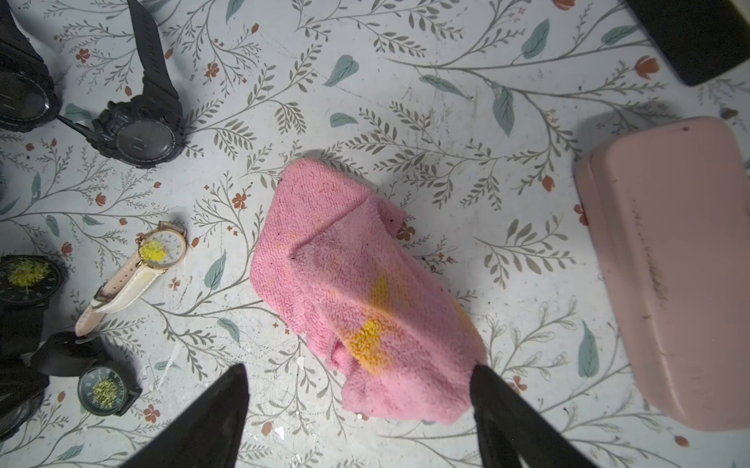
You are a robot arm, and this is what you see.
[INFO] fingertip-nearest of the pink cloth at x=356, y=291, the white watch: the pink cloth
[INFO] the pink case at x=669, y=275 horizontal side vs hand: right
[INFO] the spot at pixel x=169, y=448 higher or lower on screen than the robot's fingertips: lower
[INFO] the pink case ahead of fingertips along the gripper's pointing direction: 64 mm
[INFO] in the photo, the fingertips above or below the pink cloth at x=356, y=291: below
